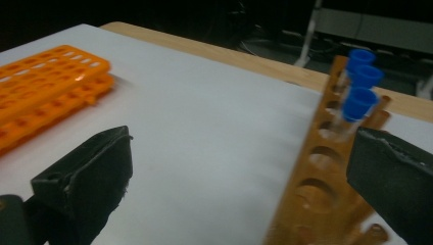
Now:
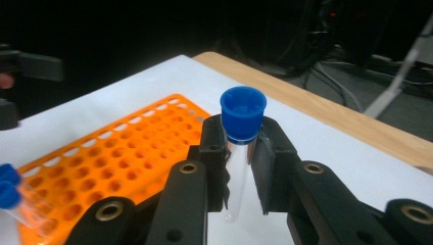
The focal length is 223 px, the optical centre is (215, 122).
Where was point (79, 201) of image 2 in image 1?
out of view
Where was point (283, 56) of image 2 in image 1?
[207, 36]
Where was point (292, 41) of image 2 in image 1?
[213, 20]
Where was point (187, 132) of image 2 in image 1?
[72, 69]
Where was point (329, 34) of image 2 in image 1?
[247, 14]
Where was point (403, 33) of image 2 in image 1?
[306, 10]
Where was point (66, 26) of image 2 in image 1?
out of view
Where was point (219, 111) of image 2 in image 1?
[117, 62]
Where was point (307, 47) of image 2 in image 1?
[229, 27]
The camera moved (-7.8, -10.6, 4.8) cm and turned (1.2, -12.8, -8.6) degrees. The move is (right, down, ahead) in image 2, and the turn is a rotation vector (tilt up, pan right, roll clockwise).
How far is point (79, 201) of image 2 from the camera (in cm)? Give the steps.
Same point in image 1: out of view, so can't triangulate
Depth by eye ≈ 23.0 cm
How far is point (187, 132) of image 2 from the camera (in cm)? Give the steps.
Same point in image 1: (72, 69)
Lens distortion: small
With the camera's turn undone = (72, 69) rotated by (-1.2, 12.8, 8.6) degrees = (143, 64)
Disparity in y = 64 - 132 = -68 px
Pixels from centre = 64 - 122 = -58 px
Depth = (focal length · move down - pixels from centre · move ahead) / disparity = (223 · (-10.6) - (-58) · 4.8) / (-68) = (-2363.8 - (-278.4)) / (-68) = -2085.4 / (-68) = 30.7 cm
